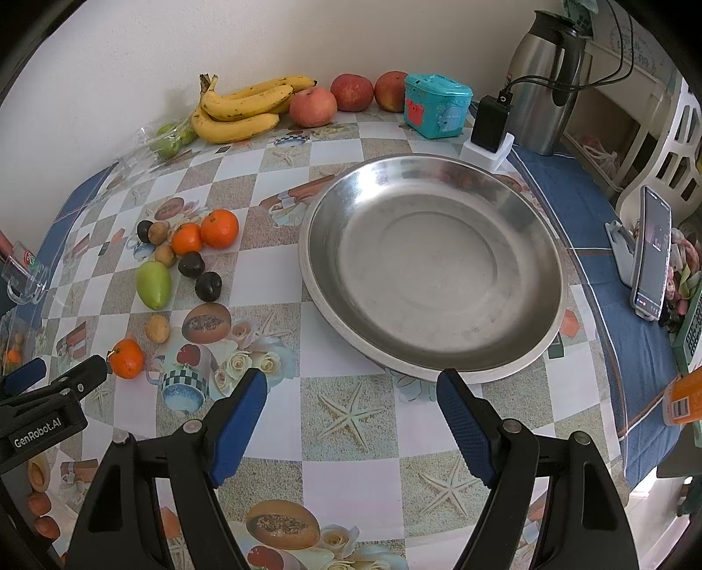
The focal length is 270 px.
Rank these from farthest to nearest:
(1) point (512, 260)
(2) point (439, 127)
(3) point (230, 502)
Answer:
(2) point (439, 127) → (1) point (512, 260) → (3) point (230, 502)

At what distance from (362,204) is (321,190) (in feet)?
0.149

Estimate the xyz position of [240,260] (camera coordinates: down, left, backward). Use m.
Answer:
(-0.040, 0.104, -0.240)

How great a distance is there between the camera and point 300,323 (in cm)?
20.7

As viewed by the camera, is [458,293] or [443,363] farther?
[458,293]

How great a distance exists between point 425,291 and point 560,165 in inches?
15.17

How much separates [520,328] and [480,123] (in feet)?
0.789

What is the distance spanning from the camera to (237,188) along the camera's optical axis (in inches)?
11.35

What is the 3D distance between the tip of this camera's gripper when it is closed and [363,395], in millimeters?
60

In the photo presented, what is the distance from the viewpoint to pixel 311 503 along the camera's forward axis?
0.473ft

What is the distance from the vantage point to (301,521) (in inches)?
5.36

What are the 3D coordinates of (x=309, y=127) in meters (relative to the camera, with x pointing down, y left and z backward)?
(-0.270, 0.062, -0.351)

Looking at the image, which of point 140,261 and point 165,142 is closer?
point 140,261

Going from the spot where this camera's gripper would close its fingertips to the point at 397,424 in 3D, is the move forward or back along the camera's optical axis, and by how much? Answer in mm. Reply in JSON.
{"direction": "forward", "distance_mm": 41}

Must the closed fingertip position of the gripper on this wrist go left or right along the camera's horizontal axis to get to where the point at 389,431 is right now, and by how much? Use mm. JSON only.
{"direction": "right", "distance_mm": 26}

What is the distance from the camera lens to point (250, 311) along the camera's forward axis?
214 millimetres

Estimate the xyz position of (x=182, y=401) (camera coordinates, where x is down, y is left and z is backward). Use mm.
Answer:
(82, 137, -179)

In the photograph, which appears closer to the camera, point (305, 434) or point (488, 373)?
point (488, 373)

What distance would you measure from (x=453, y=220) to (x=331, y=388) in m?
0.197

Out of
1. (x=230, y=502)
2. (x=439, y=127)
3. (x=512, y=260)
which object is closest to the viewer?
(x=230, y=502)

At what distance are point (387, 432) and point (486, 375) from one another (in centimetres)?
7.6

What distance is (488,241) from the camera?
0.770 ft

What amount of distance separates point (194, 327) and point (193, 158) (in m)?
0.311

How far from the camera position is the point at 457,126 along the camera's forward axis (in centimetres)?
30.8

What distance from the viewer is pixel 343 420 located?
6.80 inches

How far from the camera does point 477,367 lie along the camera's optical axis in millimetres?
163

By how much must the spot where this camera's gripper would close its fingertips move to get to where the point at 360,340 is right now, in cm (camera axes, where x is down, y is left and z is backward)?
(-1.3, -0.6, -3.5)
